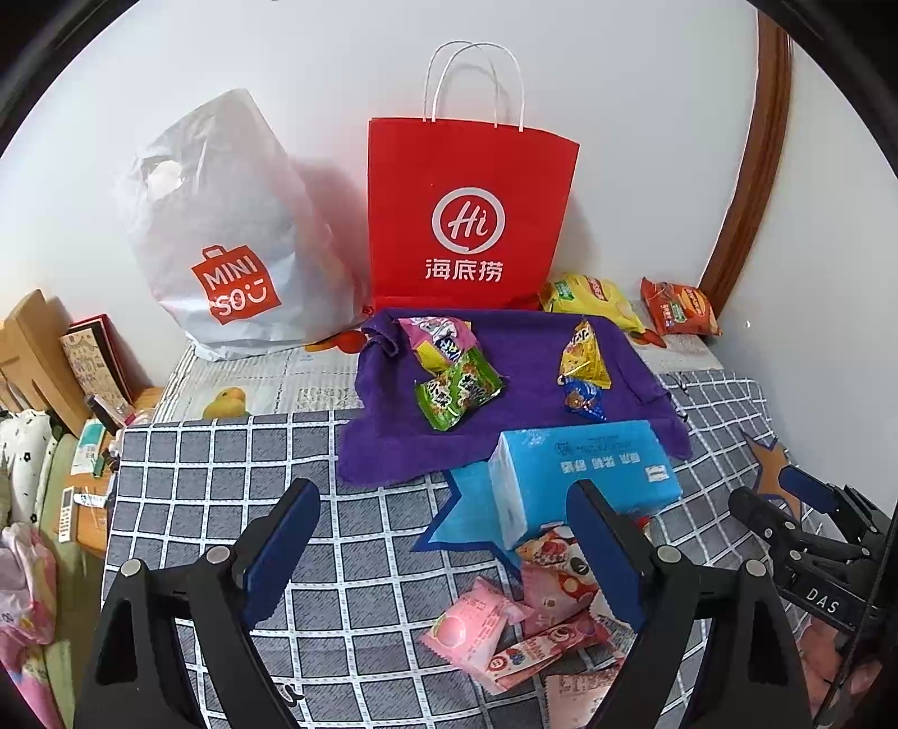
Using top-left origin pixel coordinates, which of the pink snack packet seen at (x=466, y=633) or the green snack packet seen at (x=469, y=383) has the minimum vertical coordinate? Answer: the green snack packet
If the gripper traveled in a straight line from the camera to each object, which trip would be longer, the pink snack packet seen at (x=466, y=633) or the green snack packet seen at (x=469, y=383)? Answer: the green snack packet
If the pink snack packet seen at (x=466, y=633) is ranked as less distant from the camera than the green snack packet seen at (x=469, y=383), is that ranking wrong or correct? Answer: correct
